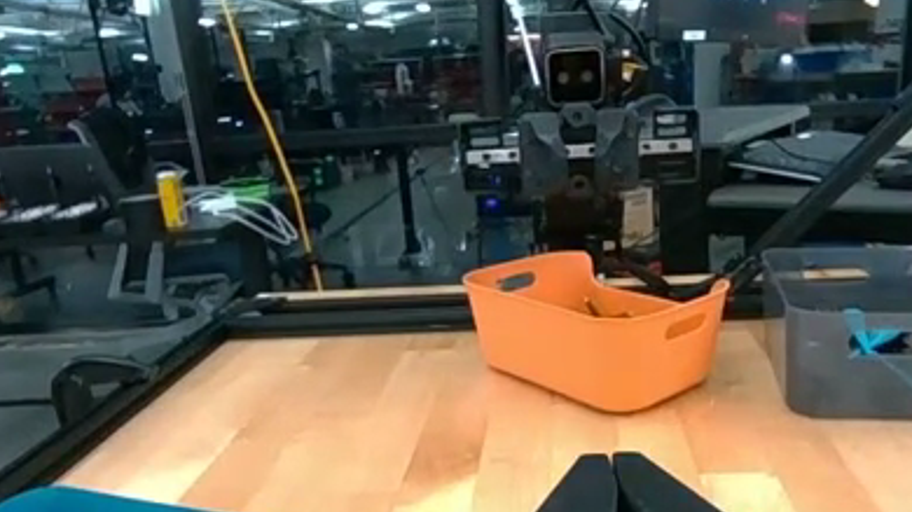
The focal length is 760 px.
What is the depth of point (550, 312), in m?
0.556
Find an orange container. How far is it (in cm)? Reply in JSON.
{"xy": [609, 344], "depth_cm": 53.0}
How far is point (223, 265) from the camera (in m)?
2.946
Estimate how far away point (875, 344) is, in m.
0.511
